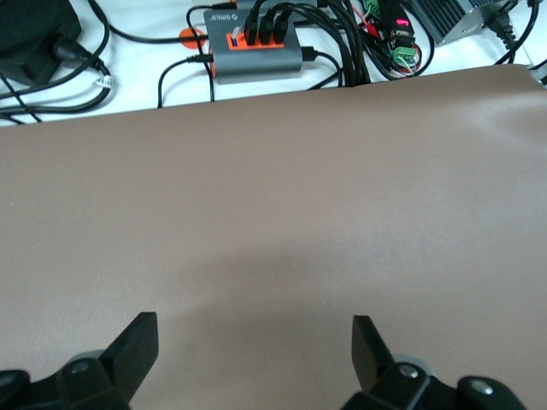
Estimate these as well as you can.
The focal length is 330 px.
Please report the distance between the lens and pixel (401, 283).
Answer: about 30.9 cm
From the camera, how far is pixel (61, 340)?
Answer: about 24.0 cm
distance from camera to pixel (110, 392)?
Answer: about 8.7 cm
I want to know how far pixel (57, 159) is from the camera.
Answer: about 27.7 cm
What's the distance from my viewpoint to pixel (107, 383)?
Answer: about 9.2 cm
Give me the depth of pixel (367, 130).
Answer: about 35.2 cm
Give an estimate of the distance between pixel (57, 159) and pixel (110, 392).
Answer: about 25.3 cm
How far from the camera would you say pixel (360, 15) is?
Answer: about 41.0 cm
